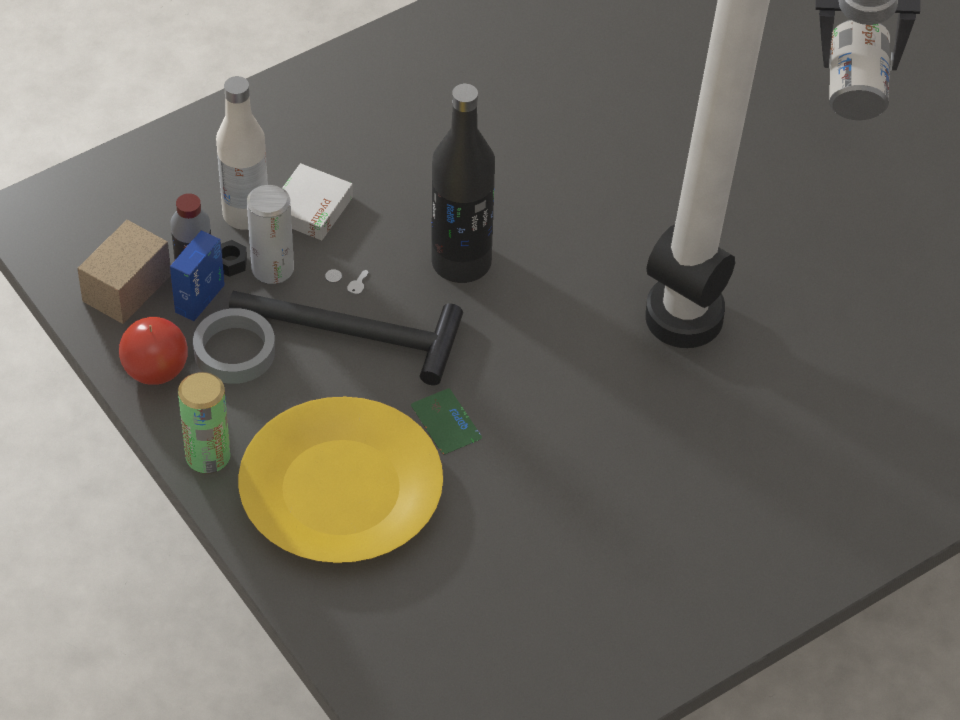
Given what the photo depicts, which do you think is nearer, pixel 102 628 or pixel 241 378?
pixel 241 378

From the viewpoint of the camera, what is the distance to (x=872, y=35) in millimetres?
3329

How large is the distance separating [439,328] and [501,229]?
0.201 metres

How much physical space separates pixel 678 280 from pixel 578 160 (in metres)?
0.336

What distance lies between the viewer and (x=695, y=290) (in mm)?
3174

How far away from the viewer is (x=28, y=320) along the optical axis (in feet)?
13.289

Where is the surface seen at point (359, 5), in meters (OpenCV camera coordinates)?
(-0.204, -0.600, 4.491)

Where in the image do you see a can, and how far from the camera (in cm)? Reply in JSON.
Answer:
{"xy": [270, 234], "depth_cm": 323.6}

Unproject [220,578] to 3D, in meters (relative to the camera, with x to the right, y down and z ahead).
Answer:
(-0.368, 0.310, 3.764)

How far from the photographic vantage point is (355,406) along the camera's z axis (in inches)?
124.92

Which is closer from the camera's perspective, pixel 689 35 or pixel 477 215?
pixel 477 215

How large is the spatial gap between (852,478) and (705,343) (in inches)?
10.15

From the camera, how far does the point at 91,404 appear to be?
12.968 ft

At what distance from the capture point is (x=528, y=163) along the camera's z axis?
345.0 cm

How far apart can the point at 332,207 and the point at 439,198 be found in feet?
0.653

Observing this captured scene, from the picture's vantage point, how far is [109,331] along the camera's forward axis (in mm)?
3262

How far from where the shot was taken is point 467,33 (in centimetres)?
359.7

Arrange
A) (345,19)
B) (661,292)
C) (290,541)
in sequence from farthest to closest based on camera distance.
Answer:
1. (345,19)
2. (661,292)
3. (290,541)
